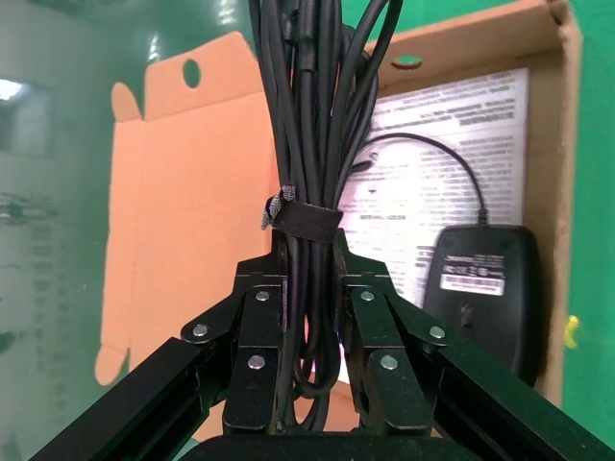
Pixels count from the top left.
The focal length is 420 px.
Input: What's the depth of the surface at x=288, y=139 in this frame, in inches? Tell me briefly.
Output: The surface at x=288, y=139 sits about 5.3 inches away.
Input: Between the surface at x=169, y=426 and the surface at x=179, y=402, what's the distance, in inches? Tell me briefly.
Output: Somewhere around 0.2 inches.
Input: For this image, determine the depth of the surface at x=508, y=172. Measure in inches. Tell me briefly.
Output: Maybe 9.0 inches.
